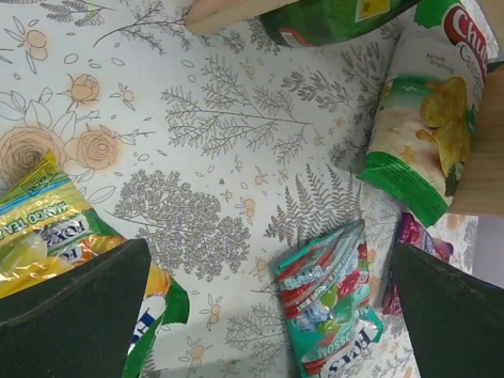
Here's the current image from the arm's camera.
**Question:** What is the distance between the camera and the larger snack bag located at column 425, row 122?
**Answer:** 0.447 meters

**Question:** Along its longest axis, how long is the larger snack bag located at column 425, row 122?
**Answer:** 0.231 meters

